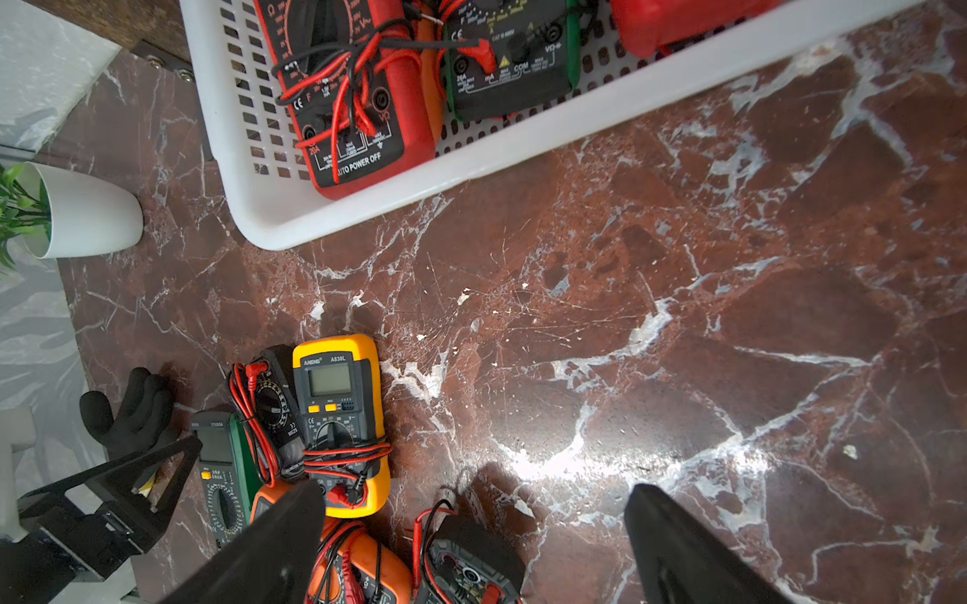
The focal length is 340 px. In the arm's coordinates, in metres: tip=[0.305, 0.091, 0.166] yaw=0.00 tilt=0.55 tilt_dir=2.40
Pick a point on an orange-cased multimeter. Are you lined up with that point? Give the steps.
Orange-cased multimeter: at (334, 363)
Spot straight below the gripper: (567, 357)
Error right in the picture ≈ -0.185 m
Error up in the picture ≈ -0.016 m
Picture right, in the arm's axes = (cos(yaw), sin(yaw)) = (cos(0.00), sin(0.00)) = (1.000, 0.000)
Picture up, in the arm's axes = (-sin(yaw), cos(yaw)) = (0.000, 1.000)
Move = error right * picture right + error up * picture up = -0.185 * (1.000, 0.000) + (-0.016) * (0.000, 1.000) = (-0.185, -0.016) m
New position = tip + move = (0.305, 0.091) + (-0.185, -0.016) = (0.120, 0.075) m
Distance to move = sqrt((-0.185)^2 + (-0.016)^2) = 0.186 m
Lined up (within 0.02 m)? 0.186 >= 0.02, so no
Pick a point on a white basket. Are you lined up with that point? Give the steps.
White basket: at (283, 215)
Spot straight below the gripper: (567, 357)
Error right in the picture ≈ -0.159 m
Error up in the picture ≈ 0.089 m
Picture right, in the arm's axes = (cos(yaw), sin(yaw)) = (cos(0.00), sin(0.00)) = (1.000, 0.000)
Picture up, in the arm's axes = (-sin(yaw), cos(yaw)) = (0.000, 1.000)
Move = error right * picture right + error up * picture up = -0.159 * (1.000, 0.000) + 0.089 * (0.000, 1.000) = (-0.159, 0.089) m
New position = tip + move = (0.305, 0.091) + (-0.159, 0.089) = (0.146, 0.180) m
Distance to move = sqrt((-0.159)^2 + 0.089^2) = 0.182 m
Lined up (within 0.02 m)? 0.182 >= 0.02, so no
